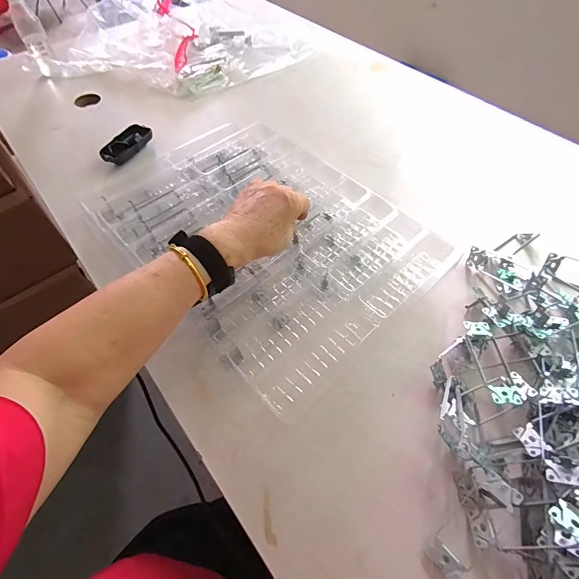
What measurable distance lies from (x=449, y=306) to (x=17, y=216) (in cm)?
88.2

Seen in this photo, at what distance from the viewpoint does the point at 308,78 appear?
822 mm

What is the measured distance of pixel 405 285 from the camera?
0.47 metres

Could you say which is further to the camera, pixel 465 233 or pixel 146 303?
pixel 465 233

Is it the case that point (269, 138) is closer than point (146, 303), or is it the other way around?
point (146, 303)

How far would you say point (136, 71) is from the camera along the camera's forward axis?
838 millimetres

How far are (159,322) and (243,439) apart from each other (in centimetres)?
17.1

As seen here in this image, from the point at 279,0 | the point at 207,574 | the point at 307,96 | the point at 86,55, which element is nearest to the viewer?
the point at 207,574

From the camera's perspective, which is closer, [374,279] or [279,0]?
[374,279]

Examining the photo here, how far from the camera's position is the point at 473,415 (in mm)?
411

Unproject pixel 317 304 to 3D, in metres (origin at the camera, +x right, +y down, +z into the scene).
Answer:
(0.037, 0.020, 0.459)

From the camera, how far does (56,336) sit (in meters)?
0.29

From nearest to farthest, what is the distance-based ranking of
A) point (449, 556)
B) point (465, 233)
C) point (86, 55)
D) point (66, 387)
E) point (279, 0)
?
1. point (66, 387)
2. point (449, 556)
3. point (465, 233)
4. point (86, 55)
5. point (279, 0)

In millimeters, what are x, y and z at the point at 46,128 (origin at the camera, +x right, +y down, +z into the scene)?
(-527, -350, 742)

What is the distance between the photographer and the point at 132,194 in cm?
58.2

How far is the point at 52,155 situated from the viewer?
68.4cm

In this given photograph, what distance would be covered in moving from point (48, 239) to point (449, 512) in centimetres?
97.0

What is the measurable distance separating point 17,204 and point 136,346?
63.9cm

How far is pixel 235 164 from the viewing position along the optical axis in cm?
59.7

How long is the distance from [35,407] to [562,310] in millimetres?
602

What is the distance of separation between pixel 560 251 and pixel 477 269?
0.14 metres

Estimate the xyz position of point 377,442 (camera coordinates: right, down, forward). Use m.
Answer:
(0.100, 0.174, 0.397)

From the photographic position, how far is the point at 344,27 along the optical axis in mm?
1716
